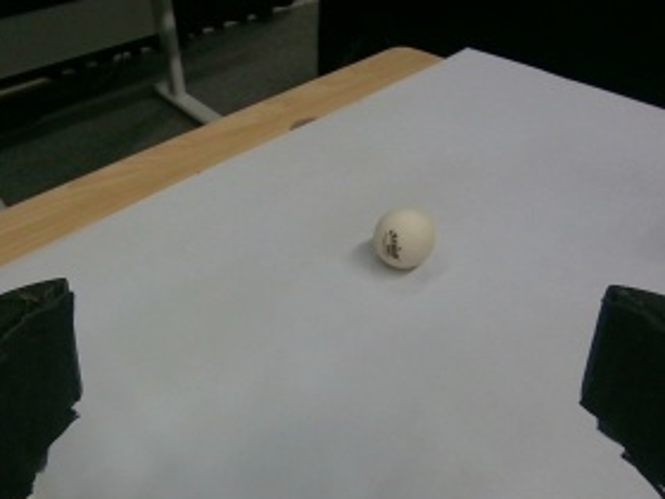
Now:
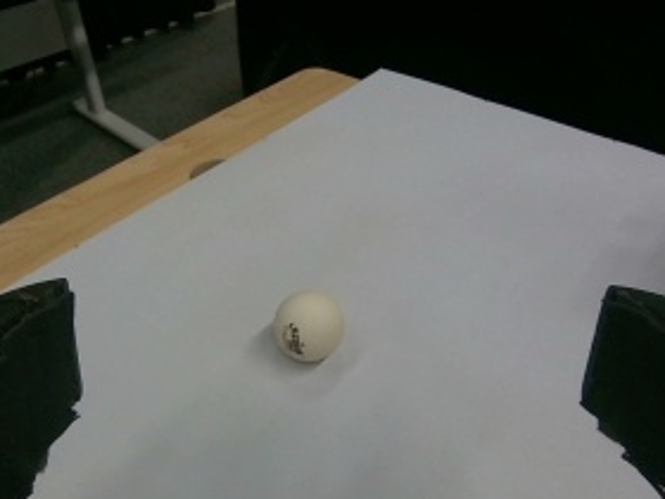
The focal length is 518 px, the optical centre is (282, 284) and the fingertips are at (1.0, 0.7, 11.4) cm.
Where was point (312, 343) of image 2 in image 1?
[408, 249]
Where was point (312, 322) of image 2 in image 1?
[409, 230]
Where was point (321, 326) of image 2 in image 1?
[417, 235]
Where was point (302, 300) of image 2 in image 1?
[402, 213]
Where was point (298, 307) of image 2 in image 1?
[397, 218]
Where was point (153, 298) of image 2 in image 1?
[264, 213]
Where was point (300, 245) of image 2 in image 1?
[392, 184]
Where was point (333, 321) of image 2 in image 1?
[428, 234]
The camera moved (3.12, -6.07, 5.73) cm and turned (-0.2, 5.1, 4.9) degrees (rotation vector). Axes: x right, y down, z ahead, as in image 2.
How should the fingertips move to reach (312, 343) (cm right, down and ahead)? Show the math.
Same point in image 1: (408, 249)
Lens distortion: small
Corrected for the turn = (408, 249) rotated by (0.2, -5.1, -4.9) degrees = (357, 239)
Disparity in y = 239 - 343 = -104 px
Pixels from centre = 239 - 284 = -45 px
Depth = (focal length * move down - pixels from centre * move ahead) / disparity = (518 * (-6.07) - (-45) * 5.73) / (-104) = (-3144.26 - (-257.85)) / (-104) = -2886.41 / (-104) = 27.8 cm
Right of the camera = (x - centre x) * depth / focal length = (312 - 282) * 27.8 / 518 = 1.6 cm
Down from the camera = (y - centre y) * depth / focal length = (343 - 284) * 27.8 / 518 = 3.2 cm
Offset = (right, down, depth) - fingertips = (1.6, 3.2, 27.8) - (1.0, 0.7, 11.4) = (0.6, 2.5, 16.4) cm
If I closed now, would that point be between the fingertips? no
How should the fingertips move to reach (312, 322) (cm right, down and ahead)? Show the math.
Same point in image 1: (409, 230)
Lens distortion: small
Corrected for the turn = (409, 230) rotated by (0.2, -5.1, -4.9) degrees = (356, 221)
Disparity in y = 221 - 322 = -101 px
Pixels from centre = 221 - 284 = -63 px
Depth = (focal length * move down - pixels from centre * move ahead) / disparity = (518 * (-6.07) - (-63) * 5.73) / (-101) = (-3144.26 - (-360.99)) / (-101) = -2783.27 / (-101) = 27.6 cm
Right of the camera = (x - centre x) * depth / focal length = (312 - 282) * 27.6 / 518 = 1.6 cm
Down from the camera = (y - centre y) * depth / focal length = (322 - 284) * 27.6 / 518 = 2.0 cm
Offset = (right, down, depth) - fingertips = (1.6, 2.0, 27.6) - (1.0, 0.7, 11.4) = (0.6, 1.3, 16.2) cm
If I closed now, would that point be between the fingertips? no
